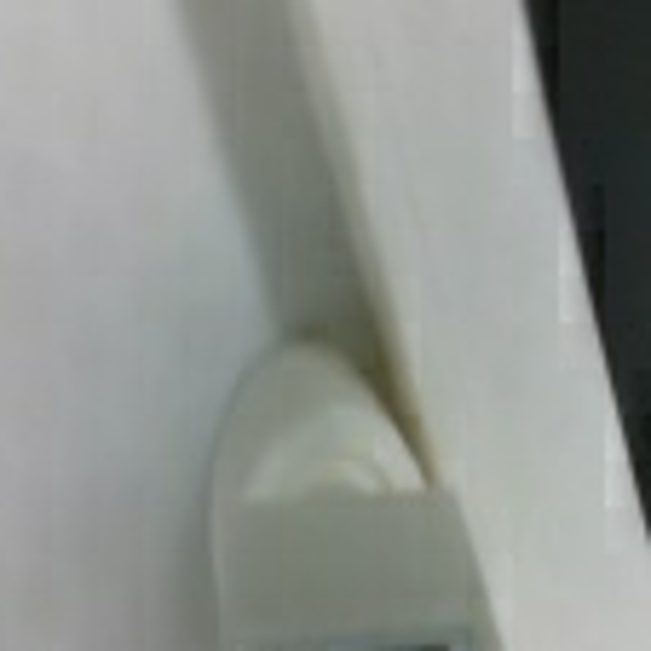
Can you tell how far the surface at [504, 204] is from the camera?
It's roughly 0.132 m from the lens.
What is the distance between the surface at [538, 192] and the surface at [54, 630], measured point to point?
~0.089 m
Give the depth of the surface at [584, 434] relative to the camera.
The surface at [584, 434] sits about 0.139 m away.
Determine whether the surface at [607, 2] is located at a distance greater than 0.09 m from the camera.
yep
